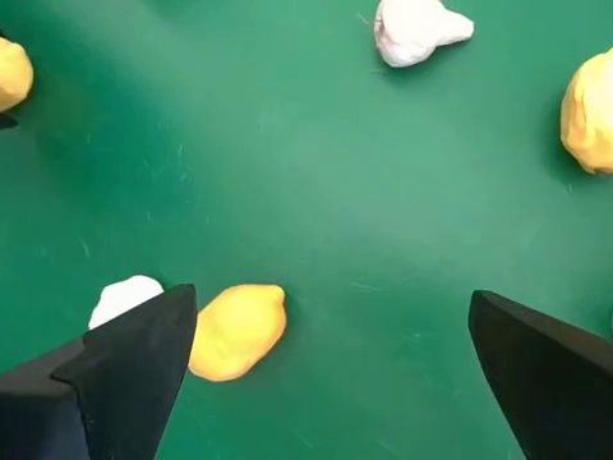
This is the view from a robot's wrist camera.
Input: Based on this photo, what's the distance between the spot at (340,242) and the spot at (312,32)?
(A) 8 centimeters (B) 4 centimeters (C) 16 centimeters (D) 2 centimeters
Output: C
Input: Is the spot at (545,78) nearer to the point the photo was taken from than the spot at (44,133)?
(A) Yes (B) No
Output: A
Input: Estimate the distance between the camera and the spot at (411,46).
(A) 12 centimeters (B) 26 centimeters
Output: B
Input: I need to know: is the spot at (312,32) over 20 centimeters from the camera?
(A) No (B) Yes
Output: B
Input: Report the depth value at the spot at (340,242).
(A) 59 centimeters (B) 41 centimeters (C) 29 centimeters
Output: C
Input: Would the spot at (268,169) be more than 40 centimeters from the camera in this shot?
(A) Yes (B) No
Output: B
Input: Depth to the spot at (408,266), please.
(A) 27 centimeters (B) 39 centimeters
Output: A
